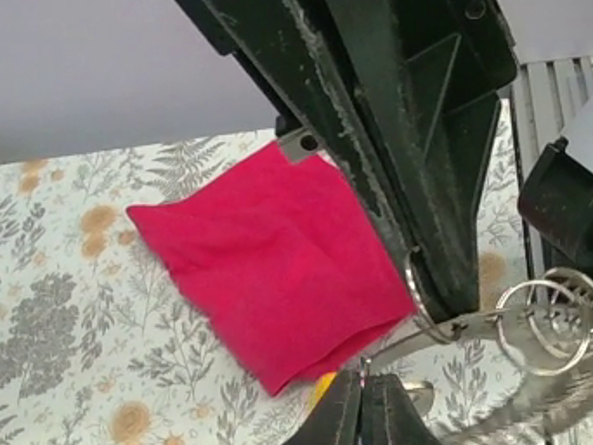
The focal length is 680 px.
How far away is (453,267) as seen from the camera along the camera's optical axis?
0.144 meters

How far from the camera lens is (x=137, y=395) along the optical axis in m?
0.636

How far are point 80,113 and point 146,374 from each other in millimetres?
420

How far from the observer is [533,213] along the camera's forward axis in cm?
50.1

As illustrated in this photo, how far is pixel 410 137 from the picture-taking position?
148 mm

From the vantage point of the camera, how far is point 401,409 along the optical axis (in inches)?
4.39

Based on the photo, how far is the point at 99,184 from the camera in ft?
2.827

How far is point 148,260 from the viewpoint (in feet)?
2.460

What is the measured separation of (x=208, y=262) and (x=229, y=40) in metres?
0.513

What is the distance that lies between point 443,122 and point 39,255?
70.1 centimetres

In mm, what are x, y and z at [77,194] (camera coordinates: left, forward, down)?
(262, 858, -31)

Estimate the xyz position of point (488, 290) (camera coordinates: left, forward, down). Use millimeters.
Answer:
(-176, 602, 61)

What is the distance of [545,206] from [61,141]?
2.290 ft

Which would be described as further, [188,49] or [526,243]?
[188,49]

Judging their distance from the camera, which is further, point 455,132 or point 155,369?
point 155,369

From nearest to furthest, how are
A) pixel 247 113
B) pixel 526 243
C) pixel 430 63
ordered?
1. pixel 430 63
2. pixel 526 243
3. pixel 247 113

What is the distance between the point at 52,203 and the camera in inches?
33.90

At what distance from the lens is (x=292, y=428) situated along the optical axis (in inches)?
22.30

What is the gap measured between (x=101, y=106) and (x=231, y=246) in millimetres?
339

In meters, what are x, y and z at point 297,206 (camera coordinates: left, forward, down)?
(-0.002, 0.706, -0.015)

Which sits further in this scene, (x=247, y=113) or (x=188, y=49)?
(x=247, y=113)

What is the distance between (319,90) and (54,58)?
78.5cm

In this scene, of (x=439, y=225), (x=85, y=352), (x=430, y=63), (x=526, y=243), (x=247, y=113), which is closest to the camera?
(x=439, y=225)
